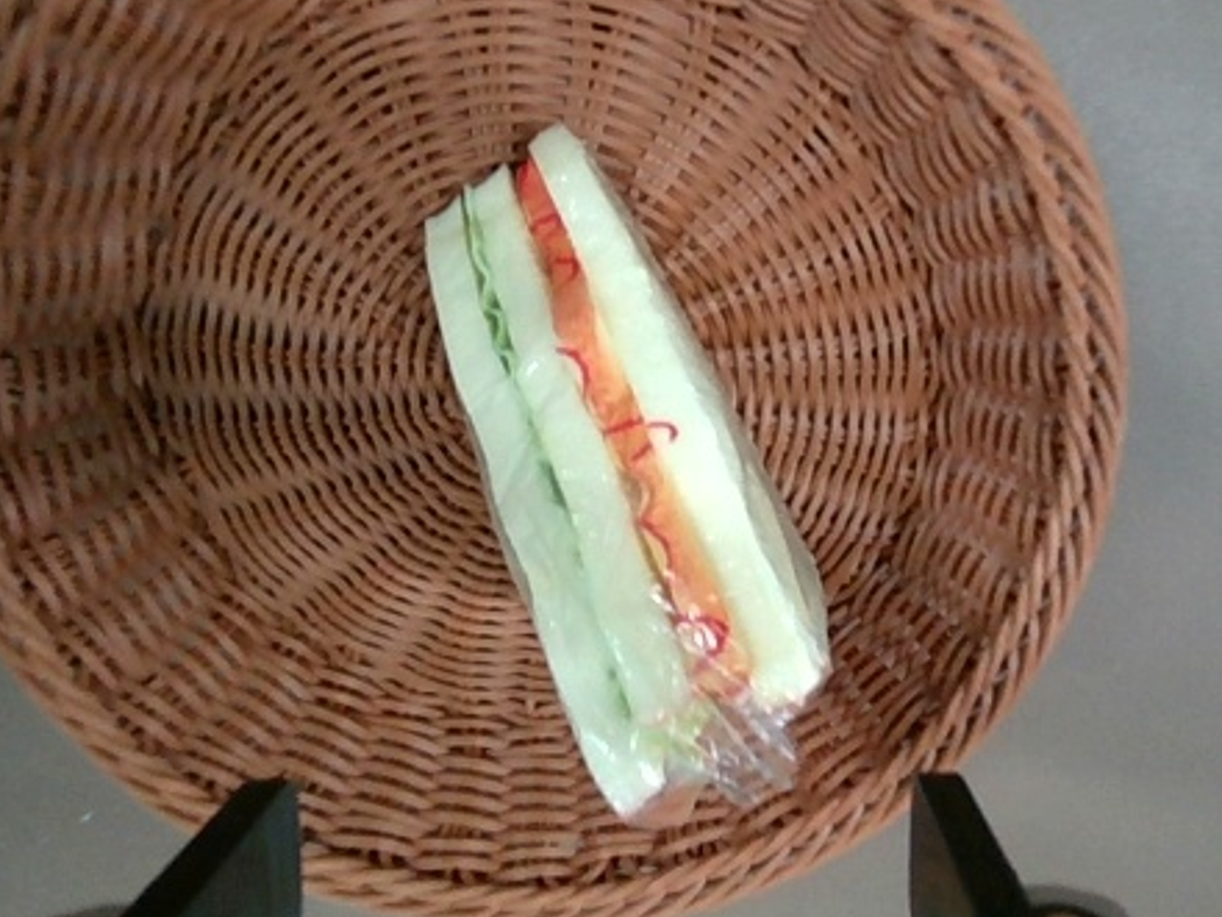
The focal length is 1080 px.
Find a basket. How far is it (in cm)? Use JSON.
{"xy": [195, 390], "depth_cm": 29.4}
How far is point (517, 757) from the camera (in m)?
0.319
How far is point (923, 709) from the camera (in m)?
0.288
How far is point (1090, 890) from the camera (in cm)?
36.9
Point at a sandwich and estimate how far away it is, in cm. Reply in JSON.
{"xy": [626, 498], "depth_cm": 21.5}
